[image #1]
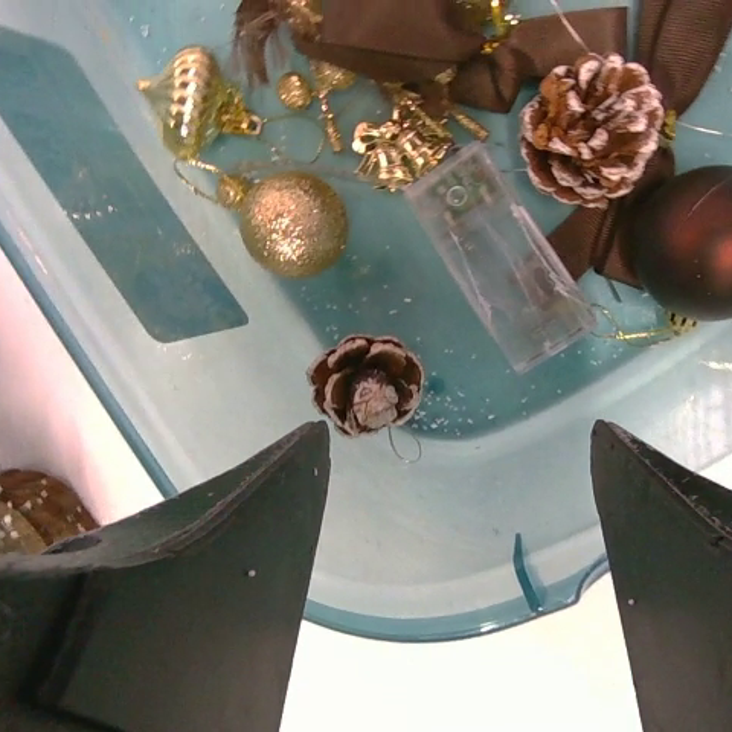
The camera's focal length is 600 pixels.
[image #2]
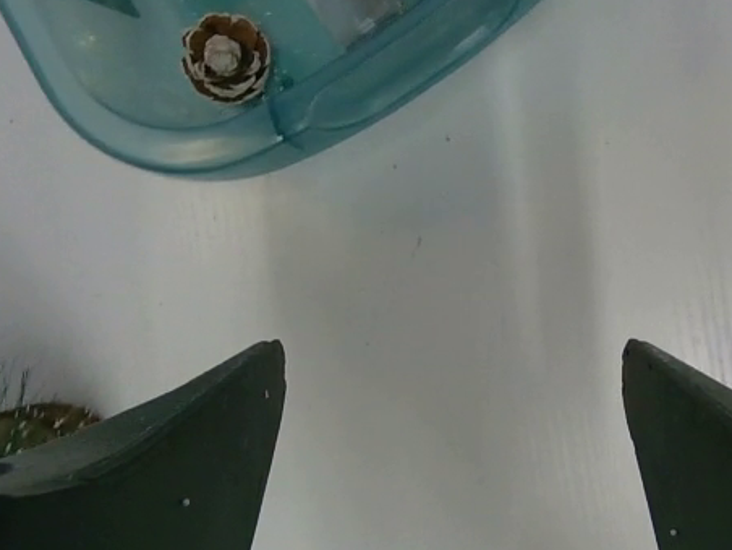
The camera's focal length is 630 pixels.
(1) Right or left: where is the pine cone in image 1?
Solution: right
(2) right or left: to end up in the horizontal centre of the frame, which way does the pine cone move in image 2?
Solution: right
